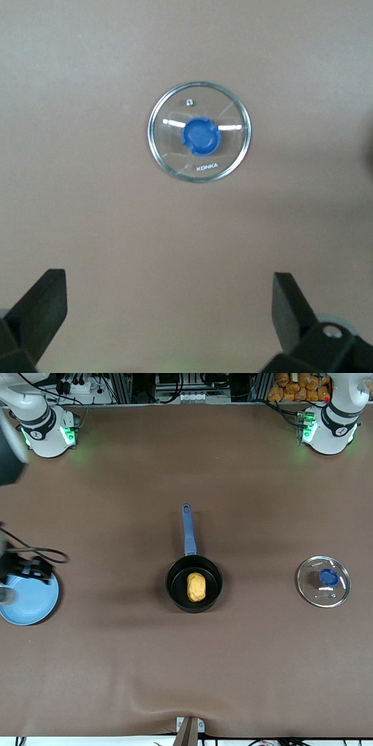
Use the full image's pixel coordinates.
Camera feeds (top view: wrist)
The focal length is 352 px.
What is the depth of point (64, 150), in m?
0.599
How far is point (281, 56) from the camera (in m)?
0.584
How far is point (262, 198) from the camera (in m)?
0.623
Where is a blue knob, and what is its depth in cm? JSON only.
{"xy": [198, 132], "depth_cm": 56.0}
